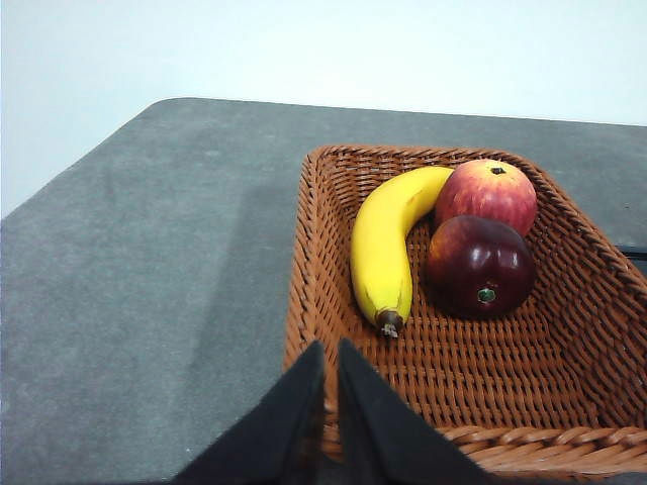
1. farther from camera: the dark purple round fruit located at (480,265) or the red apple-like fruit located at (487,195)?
The red apple-like fruit is further.
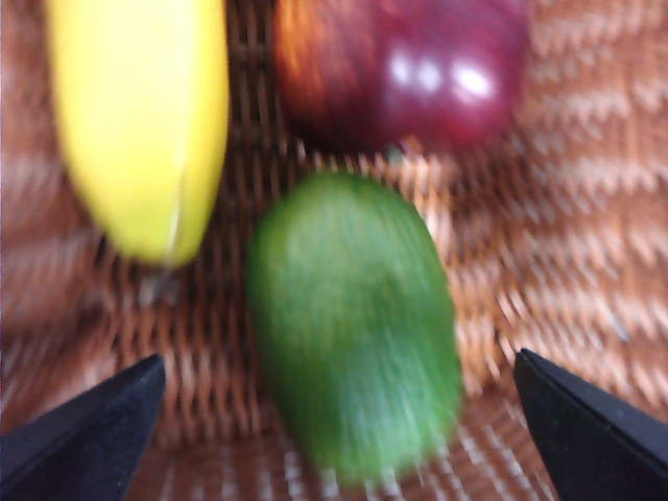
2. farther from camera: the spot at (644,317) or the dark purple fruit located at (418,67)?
The spot at (644,317) is further.
